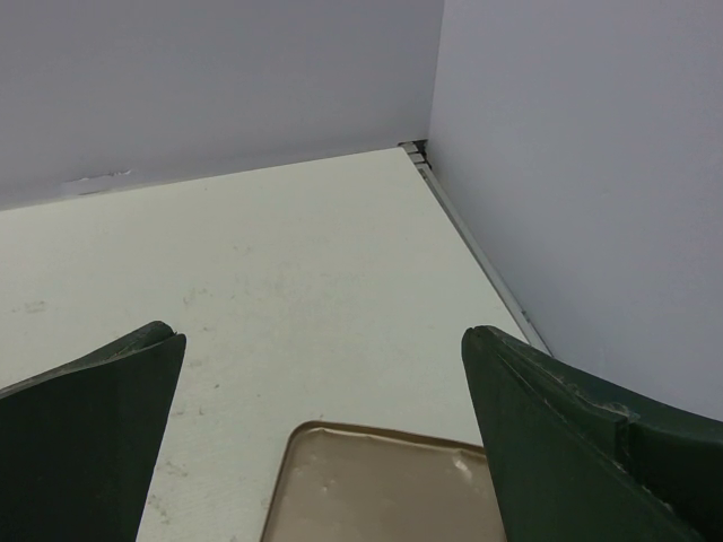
Prompt: Say which is more distant from the camera: the surface at (179,320) or the surface at (35,103).
Response: The surface at (35,103).

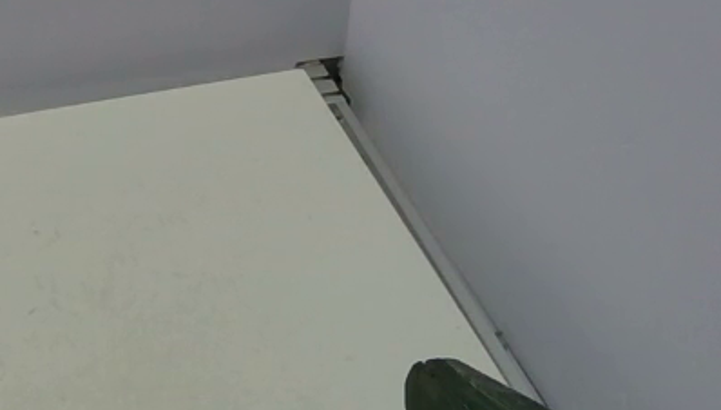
Prompt: Say which is more distant from the camera: the surface at (479,260) or the surface at (403,405).
Response: The surface at (479,260).

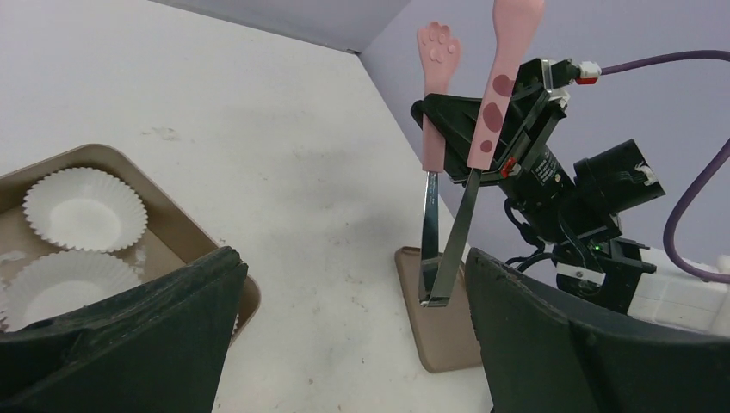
Prompt: Say which is more distant from the camera: the surface at (628,92) or the surface at (317,311).
Response: The surface at (628,92).

